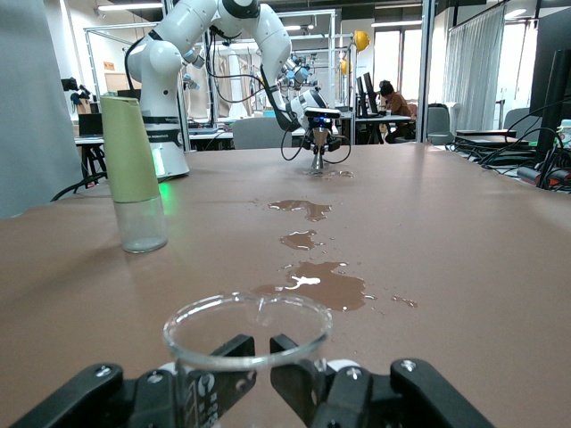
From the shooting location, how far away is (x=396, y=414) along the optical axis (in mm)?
94

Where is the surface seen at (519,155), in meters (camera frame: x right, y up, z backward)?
(0.779, 0.201, -1.147)

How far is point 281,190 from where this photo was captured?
901mm

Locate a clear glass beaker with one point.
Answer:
(245, 343)

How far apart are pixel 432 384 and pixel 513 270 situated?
43.0cm

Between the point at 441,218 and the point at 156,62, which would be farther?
the point at 156,62

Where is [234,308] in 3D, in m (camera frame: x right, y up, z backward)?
(-0.049, -0.086, -0.315)

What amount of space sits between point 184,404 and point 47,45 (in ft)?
6.96

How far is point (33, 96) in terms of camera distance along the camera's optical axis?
5.101 ft

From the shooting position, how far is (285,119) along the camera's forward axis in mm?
1219

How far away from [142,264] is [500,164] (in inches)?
45.25

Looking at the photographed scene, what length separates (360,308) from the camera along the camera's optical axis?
0.38 metres

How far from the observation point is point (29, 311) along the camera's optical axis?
15.71 inches

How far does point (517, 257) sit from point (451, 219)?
16.3cm

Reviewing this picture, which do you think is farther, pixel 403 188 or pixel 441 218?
pixel 403 188

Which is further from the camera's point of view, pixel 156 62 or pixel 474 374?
pixel 156 62

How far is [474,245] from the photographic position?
520mm

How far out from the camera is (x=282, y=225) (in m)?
0.64
